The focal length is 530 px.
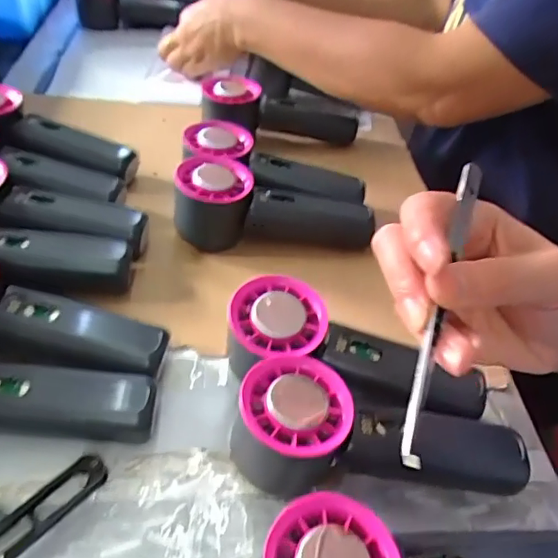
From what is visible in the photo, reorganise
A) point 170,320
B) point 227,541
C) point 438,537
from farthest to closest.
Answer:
point 170,320 → point 227,541 → point 438,537

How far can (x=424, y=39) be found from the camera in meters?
0.45

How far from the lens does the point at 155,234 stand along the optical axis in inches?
16.71

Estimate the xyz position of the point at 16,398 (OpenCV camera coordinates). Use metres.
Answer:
(-0.137, 0.062, 0.276)

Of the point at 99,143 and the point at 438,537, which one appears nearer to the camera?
the point at 438,537

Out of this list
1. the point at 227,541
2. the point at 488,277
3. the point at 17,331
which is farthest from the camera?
the point at 17,331

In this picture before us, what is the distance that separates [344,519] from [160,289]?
211mm

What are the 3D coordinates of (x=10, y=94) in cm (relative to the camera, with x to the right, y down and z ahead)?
(-23.7, -16.3, 46.7)

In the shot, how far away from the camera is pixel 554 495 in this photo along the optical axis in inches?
11.77

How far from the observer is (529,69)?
44.6 cm

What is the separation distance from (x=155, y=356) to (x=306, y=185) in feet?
0.65

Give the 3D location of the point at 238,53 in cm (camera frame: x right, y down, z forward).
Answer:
(-4.6, -25.6, 60.0)

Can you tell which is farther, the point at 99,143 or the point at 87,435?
the point at 99,143

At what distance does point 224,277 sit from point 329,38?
0.27m

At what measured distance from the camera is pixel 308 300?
0.32m

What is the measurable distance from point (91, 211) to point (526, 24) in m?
0.37

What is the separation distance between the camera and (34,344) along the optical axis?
0.31m

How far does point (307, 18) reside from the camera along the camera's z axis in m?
0.52

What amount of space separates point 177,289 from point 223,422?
11.1 centimetres

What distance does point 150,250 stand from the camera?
1.340ft

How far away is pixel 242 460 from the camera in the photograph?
28.7cm

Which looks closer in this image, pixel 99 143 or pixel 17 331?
pixel 17 331

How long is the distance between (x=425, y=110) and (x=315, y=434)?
339mm
